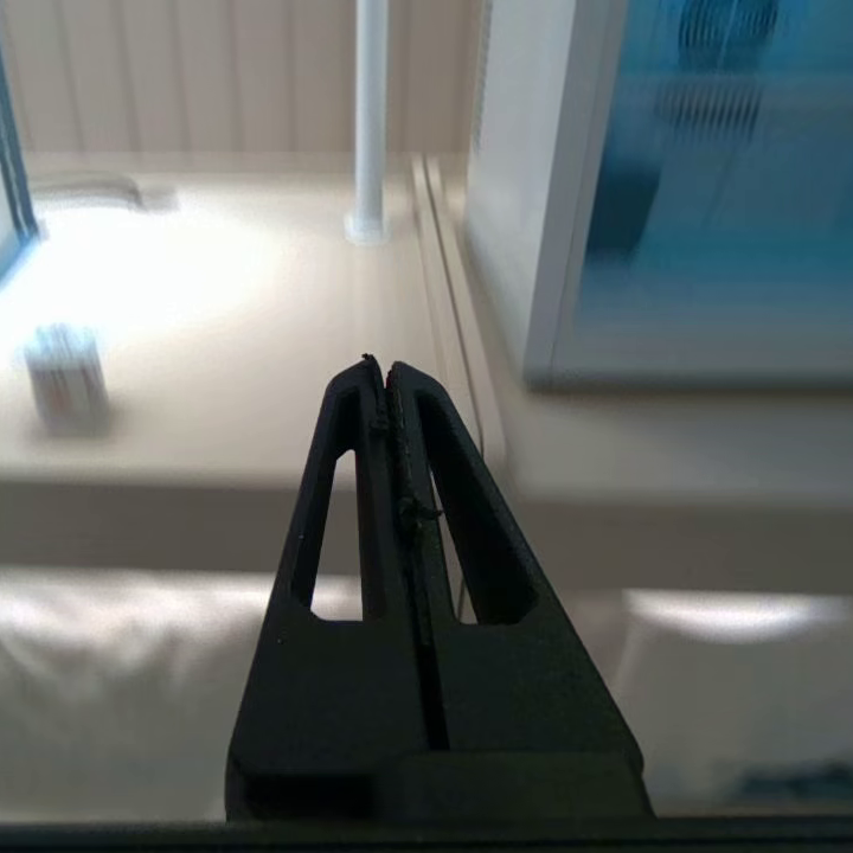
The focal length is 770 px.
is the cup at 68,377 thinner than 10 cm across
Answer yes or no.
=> yes
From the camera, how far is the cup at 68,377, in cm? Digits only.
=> 54
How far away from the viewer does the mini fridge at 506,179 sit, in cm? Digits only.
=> 62
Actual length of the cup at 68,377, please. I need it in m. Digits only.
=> 0.08
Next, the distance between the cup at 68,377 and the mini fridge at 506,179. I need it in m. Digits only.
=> 0.38
